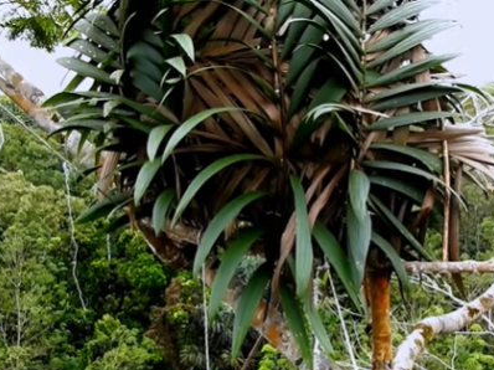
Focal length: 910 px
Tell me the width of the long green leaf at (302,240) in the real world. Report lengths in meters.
0.08 metres
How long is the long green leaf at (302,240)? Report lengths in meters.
0.63 metres
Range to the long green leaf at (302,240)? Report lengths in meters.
4.64 metres
